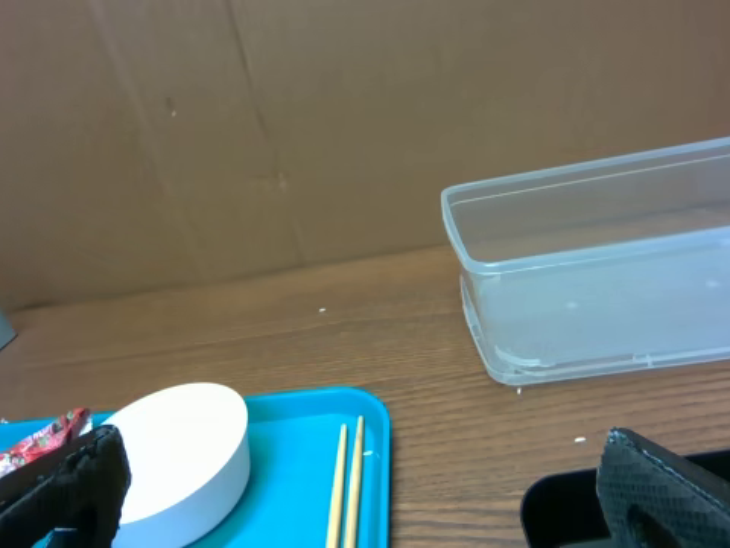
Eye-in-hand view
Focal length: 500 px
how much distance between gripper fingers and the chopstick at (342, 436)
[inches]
~10.8 inches
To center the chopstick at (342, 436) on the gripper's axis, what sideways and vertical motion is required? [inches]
left 0.6 inches; down 7.2 inches
